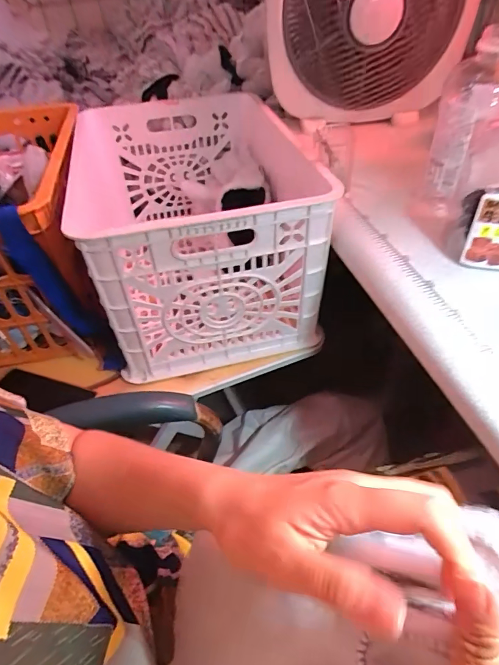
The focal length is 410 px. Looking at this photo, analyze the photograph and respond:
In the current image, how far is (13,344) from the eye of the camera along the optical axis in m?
0.66

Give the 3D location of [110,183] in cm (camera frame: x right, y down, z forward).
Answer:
(-29.3, -31.3, 86.0)

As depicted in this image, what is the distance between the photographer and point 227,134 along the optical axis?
0.85 m

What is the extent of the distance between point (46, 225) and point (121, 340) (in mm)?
182

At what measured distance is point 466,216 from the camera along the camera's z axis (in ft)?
1.45

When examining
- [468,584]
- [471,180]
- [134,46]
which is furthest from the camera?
[134,46]

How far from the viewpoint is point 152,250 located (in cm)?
49.0

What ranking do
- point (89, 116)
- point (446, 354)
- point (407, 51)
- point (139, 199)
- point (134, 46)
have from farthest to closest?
point (134, 46)
point (139, 199)
point (89, 116)
point (407, 51)
point (446, 354)

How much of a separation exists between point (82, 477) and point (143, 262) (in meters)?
0.26

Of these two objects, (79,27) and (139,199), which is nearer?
(139,199)

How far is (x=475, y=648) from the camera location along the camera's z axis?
0.15 meters

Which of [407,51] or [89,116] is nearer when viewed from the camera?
[407,51]

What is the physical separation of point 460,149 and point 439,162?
0.03 m

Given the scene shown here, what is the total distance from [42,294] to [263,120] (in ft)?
1.64

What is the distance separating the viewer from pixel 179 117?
2.631 ft

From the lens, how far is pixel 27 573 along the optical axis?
23.0cm

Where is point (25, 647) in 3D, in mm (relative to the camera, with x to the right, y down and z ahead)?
(-119, 168, 218)

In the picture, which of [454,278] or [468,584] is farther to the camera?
[454,278]

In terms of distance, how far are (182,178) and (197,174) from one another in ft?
0.11

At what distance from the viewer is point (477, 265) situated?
0.46 meters

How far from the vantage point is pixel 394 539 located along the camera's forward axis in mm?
210

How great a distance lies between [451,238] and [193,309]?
1.125 ft

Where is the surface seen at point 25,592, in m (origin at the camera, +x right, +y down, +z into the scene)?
(-0.126, 0.147, 0.230)
